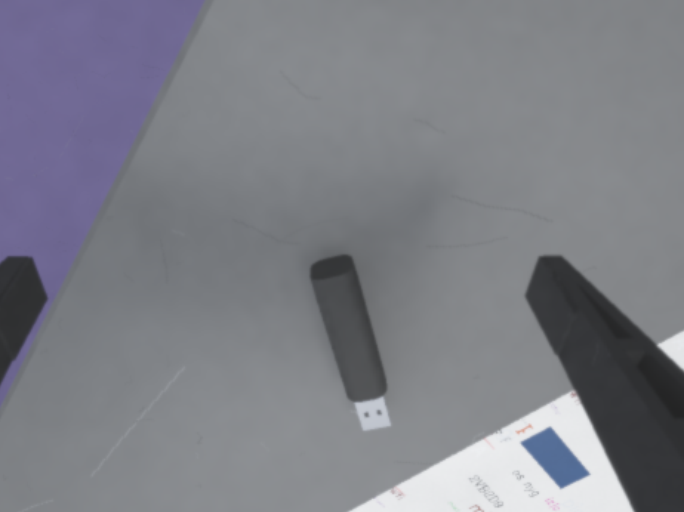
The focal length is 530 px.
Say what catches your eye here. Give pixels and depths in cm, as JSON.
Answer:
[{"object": "plug", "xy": [351, 338], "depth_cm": 13.5}]

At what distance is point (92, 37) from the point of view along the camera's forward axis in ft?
2.217

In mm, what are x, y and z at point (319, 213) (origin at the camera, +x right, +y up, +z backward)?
(-6, 11, -133)

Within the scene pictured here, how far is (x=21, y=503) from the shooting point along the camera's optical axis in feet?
0.581

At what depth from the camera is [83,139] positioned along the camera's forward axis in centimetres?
73.2

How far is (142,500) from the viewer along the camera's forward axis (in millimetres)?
177

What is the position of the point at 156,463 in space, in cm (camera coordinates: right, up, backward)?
(-6.0, -6.8, -17.0)

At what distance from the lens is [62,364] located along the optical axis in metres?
0.152

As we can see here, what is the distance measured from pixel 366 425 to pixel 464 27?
0.105 m

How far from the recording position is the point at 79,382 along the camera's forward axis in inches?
6.11

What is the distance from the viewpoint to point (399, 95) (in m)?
0.122

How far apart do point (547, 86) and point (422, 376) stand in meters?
0.083

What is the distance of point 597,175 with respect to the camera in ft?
0.428
